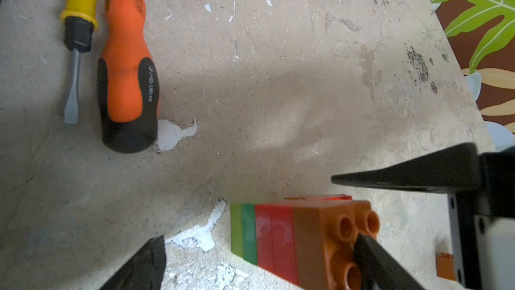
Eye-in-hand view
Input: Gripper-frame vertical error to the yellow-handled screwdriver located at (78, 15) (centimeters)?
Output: 7.4 cm up.
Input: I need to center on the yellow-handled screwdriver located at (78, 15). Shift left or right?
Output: Left.
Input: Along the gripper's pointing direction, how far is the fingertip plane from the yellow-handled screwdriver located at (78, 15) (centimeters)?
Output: 9.0 cm.
